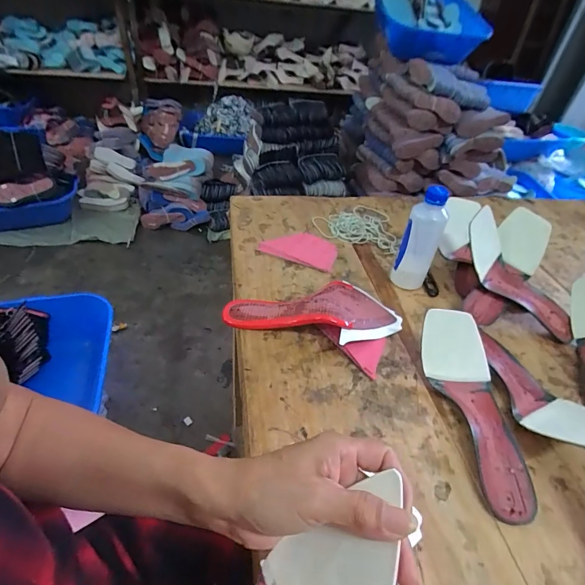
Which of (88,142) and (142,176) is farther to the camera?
(88,142)

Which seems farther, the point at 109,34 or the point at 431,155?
the point at 109,34

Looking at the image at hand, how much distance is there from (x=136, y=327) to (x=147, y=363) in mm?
155

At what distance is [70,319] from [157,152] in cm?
144.1

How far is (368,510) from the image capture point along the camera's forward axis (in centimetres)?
21.8

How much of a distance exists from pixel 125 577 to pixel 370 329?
39.8 cm

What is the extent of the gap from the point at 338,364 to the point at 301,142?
5.626 feet

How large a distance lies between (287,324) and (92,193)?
6.138 ft

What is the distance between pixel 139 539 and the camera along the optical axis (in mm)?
387

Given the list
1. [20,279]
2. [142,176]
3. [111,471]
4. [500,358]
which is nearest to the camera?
[111,471]

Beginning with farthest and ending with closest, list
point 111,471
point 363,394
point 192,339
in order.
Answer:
point 192,339 > point 363,394 > point 111,471

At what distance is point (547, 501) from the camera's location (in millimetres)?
392

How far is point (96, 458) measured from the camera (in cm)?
26.9

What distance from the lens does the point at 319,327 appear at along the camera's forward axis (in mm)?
534

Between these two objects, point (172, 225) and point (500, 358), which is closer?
point (500, 358)

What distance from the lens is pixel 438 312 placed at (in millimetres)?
492

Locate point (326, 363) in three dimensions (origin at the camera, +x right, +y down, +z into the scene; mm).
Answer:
(46, 97, 498)

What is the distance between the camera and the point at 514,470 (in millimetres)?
398

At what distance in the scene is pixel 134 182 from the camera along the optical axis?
2.015 m

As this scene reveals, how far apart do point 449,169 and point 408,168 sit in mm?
239

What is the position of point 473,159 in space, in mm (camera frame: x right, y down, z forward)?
(978, -720, 1956)

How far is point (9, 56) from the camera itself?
2.080 metres

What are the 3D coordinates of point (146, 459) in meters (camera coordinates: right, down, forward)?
(-0.105, 0.120, 0.262)
